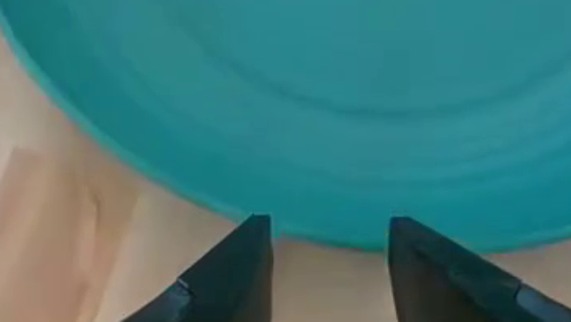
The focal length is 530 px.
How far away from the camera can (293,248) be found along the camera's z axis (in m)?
0.153

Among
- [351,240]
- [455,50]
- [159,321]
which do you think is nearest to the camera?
[159,321]

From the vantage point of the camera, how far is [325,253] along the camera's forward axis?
0.152 m

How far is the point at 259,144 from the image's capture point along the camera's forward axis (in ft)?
0.491

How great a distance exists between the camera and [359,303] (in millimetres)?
149

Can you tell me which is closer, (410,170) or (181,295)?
(181,295)

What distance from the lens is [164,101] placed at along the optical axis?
151 mm

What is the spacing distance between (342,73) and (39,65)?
85 mm

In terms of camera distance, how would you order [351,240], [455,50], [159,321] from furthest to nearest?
[455,50]
[351,240]
[159,321]

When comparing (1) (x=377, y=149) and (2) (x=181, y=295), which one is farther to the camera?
(1) (x=377, y=149)

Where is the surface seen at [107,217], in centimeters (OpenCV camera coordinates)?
(-5.3, 1.7, 15.5)

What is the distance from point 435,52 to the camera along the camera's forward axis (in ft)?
0.506

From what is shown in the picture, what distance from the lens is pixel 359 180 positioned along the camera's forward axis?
146 millimetres

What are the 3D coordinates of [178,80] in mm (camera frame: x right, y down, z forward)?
(-31, -24, 154)

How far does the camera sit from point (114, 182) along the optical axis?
0.515 feet

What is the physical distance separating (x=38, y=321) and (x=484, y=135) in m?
0.138

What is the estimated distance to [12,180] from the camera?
15.8 centimetres

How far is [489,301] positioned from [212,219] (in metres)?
0.098

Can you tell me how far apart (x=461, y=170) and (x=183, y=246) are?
3.22 inches

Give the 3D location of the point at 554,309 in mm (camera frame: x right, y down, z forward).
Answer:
(35, 19, 68)

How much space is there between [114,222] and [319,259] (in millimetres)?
61
